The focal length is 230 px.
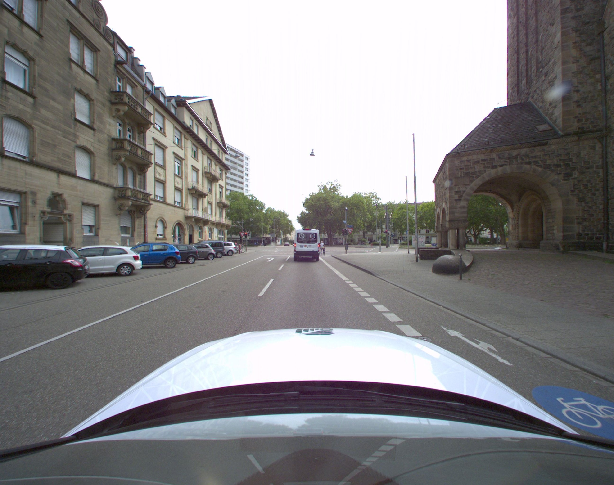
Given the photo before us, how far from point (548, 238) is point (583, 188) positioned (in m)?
3.04

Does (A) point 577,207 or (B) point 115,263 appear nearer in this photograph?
(B) point 115,263

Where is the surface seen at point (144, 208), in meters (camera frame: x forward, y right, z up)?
(19.88, -14.46, 2.74)

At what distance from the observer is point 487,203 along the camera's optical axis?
57.5 metres

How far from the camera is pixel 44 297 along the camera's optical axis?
6.85 m

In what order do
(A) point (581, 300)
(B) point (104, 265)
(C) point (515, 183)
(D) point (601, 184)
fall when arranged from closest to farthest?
(A) point (581, 300) < (B) point (104, 265) < (D) point (601, 184) < (C) point (515, 183)

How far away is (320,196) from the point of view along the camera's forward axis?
70.3m

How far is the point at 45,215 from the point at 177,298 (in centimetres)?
1324

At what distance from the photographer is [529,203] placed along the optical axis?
16.5 meters

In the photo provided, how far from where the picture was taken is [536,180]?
13632mm

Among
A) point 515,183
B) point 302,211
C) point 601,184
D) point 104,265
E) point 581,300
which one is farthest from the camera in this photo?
point 302,211

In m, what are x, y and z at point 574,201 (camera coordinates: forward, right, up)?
(12.48, 14.29, 2.10)

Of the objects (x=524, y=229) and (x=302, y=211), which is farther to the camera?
(x=302, y=211)

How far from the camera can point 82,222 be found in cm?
1521

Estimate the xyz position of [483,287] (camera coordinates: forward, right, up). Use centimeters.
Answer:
(697, 523, -138)

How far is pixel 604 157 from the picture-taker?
39.2 feet

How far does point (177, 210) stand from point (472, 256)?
93.1ft

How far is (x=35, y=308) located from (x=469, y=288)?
11617mm

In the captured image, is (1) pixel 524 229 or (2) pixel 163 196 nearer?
(1) pixel 524 229

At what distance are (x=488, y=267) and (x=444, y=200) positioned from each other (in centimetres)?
785

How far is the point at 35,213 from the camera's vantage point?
40.3 ft

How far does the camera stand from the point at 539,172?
513 inches

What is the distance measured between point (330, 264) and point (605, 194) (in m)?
14.9
